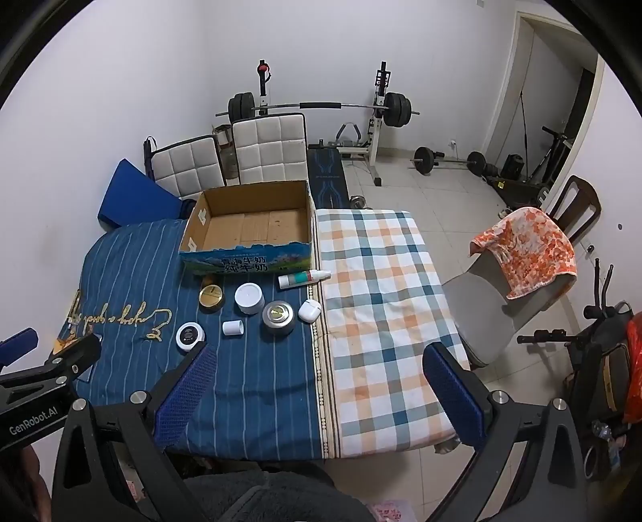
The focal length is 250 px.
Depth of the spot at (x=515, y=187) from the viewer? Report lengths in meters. 2.389m
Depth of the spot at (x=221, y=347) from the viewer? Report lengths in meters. 0.538m
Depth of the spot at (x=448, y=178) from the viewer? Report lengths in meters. 2.398m
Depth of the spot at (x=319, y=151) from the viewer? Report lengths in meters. 2.141m
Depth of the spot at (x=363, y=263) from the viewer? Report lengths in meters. 0.689m
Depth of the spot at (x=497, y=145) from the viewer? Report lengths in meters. 2.254m
